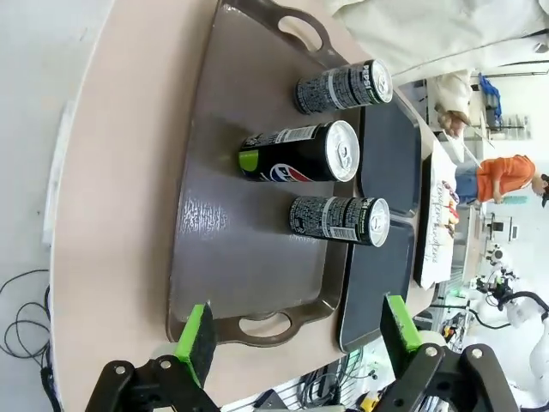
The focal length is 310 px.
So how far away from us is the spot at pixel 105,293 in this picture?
Around 22.8 centimetres.
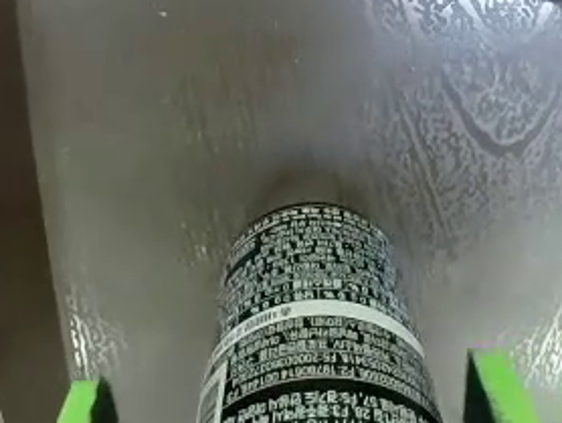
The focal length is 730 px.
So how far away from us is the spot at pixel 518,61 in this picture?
Around 19.1 centimetres.
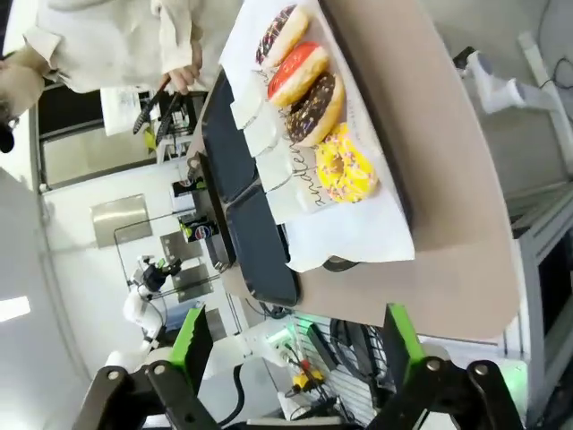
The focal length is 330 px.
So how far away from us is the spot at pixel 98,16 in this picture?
Around 54.7 centimetres.
